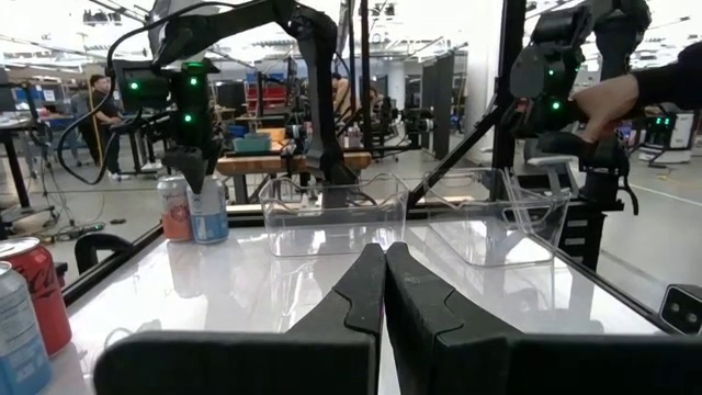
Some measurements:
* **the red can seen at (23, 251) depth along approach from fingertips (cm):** 21.2
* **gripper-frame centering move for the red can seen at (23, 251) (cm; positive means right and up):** (-33.8, -11.1)
